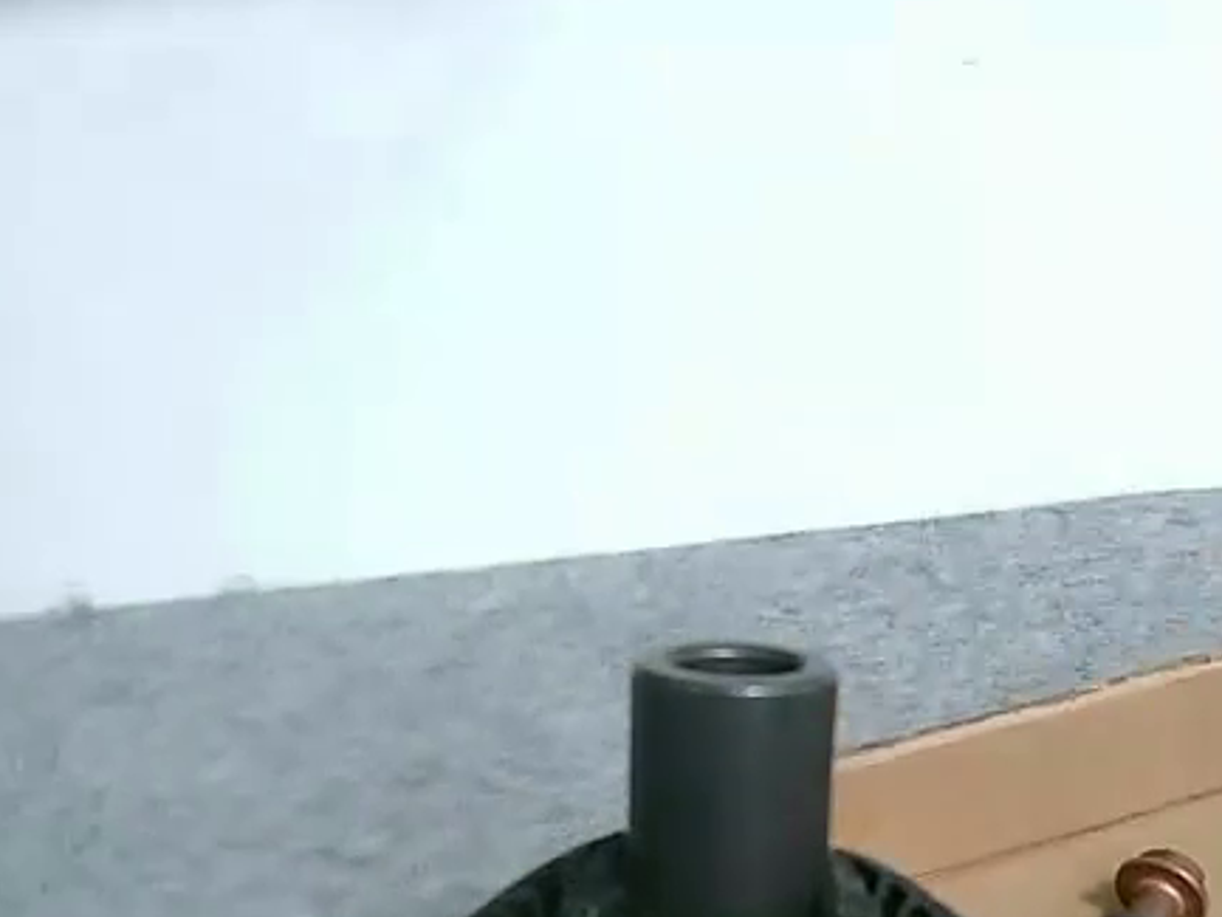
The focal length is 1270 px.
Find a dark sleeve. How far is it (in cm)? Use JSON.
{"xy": [729, 845], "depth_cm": 11.2}
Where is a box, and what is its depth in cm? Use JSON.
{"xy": [1071, 757], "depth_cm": 30.1}
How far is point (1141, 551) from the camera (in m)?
0.433
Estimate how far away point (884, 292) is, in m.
0.430
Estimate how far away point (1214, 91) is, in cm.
40.3
